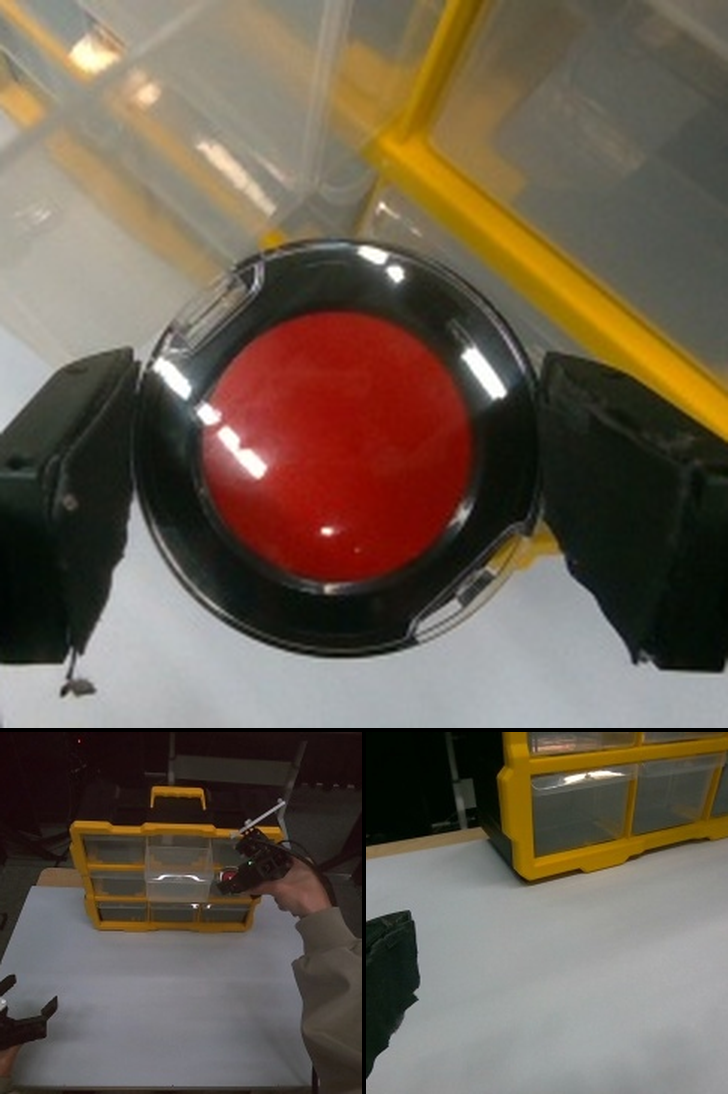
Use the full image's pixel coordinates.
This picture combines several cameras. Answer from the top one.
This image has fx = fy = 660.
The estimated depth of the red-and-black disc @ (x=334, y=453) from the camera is 8.7cm.
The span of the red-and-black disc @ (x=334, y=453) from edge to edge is 5.5cm.
